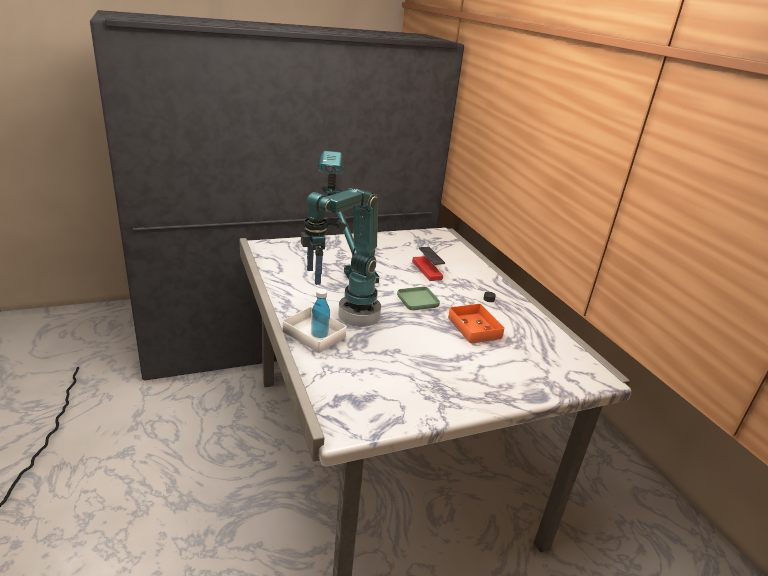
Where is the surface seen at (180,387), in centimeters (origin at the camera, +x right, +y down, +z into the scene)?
(-98.8, 48.3, 269.1)

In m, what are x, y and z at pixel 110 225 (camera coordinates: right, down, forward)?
(-1.528, -0.349, 3.098)

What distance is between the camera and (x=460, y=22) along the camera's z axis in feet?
8.18

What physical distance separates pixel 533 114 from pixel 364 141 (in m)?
0.78

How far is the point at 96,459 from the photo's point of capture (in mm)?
2261

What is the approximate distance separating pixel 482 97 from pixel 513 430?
1.53 metres

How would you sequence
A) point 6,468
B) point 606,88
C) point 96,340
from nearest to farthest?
point 606,88 < point 6,468 < point 96,340

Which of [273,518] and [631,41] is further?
[273,518]

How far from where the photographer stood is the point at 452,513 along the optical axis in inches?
86.23

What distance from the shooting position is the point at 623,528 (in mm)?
2203

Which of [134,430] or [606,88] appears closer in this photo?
[606,88]

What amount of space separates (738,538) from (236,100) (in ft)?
8.62

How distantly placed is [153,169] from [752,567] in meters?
2.80

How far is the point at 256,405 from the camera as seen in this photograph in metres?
2.63

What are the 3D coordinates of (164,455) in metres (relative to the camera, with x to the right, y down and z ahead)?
(-0.915, 0.698, 2.312)

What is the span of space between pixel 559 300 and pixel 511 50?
4.546 feet

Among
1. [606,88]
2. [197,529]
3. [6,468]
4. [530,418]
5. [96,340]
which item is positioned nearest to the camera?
[530,418]

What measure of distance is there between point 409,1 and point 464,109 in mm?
849

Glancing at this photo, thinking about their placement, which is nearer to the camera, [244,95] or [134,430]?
[244,95]

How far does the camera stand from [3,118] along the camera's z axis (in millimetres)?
2679

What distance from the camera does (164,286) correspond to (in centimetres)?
250.7

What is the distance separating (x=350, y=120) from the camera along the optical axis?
2.45 meters

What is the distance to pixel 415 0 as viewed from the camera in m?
2.88
